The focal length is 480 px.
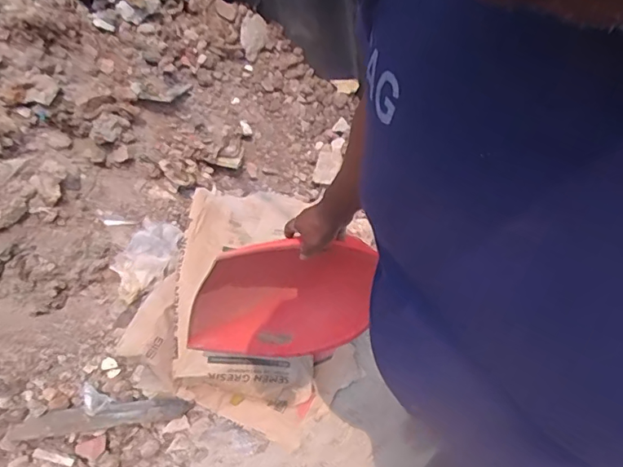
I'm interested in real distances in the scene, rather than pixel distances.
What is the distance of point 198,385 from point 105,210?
1.923 feet

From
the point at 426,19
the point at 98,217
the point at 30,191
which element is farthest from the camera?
the point at 98,217

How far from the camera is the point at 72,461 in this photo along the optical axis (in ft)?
4.52

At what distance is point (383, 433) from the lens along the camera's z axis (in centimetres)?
135.4

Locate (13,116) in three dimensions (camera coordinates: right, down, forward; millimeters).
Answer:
(-795, -312, 1447)

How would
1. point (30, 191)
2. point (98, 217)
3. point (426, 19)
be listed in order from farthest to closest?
point (98, 217) > point (30, 191) > point (426, 19)

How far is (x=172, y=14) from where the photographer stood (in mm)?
1750

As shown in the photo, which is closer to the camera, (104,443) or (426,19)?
(426,19)

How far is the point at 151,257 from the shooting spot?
148.9 cm

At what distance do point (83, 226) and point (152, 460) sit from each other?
699 millimetres

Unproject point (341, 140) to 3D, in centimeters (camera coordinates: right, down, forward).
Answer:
(12.1, -35.0, 185.0)

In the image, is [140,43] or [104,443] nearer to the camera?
[104,443]

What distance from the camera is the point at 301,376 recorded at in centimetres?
142.7

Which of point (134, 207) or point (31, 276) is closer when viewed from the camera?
point (31, 276)

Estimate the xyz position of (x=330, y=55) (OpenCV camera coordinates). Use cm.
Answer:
(8.0, -65.6, 182.7)

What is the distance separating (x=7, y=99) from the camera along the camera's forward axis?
1.43 metres

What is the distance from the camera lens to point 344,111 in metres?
1.93

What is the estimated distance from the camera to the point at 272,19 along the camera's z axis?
73.02 inches

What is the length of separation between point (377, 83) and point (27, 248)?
4.362 feet

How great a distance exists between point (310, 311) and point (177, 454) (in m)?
0.63

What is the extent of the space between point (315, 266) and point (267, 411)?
609 millimetres

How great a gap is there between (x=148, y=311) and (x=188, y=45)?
91.7 centimetres

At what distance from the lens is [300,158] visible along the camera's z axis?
182.6 cm
